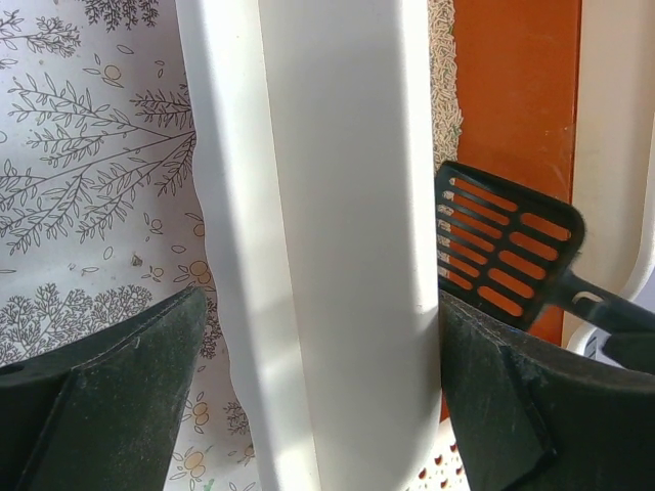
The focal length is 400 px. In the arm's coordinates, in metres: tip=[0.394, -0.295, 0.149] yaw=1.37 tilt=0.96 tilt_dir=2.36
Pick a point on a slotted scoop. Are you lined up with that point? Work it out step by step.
Slotted scoop: pixel (510, 239)
Where the gripper would land if lowered vertically: (315, 297)
Gap right in the image ≈ 0.189 m
Gap up in the image ≈ 0.009 m
Image right, in the arm's axes = (cos(yaw), sin(yaw)) = (cos(1.37), sin(1.37)) = (0.199, 0.980)
Image up, in the arm's axes = (-sin(yaw), cos(yaw)) = (-0.980, 0.199)
Move = gap right × image right + gap up × image up = 0.189 × (0.199, 0.980) + 0.009 × (-0.980, 0.199) = (0.029, 0.187) m
New position = tip + move = (0.394, -0.295) + (0.029, 0.187) = (0.423, -0.108) m
Length of the move = √(0.029² + 0.187²) = 0.189 m
Lined up (within 0.02 m)? 0.189 ≥ 0.02, so no
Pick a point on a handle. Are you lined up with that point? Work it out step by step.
Handle: pixel (610, 312)
Where the gripper would land if lowered vertically: (315, 297)
Gap right in the image ≈ 0.187 m
Gap up in the image ≈ -0.028 m
Image right, in the arm's axes = (cos(yaw), sin(yaw)) = (cos(1.37), sin(1.37)) = (0.199, 0.980)
Image up, in the arm's axes = (-sin(yaw), cos(yaw)) = (-0.980, 0.199)
Move = gap right × image right + gap up × image up = 0.187 × (0.199, 0.980) + (-0.028) × (-0.980, 0.199) = (0.065, 0.178) m
New position = tip + move = (0.394, -0.295) + (0.065, 0.178) = (0.459, -0.117) m
Length of the move = √(0.065² + 0.178²) = 0.189 m
Lined up (within 0.02 m)? 0.189 ≥ 0.02, so no
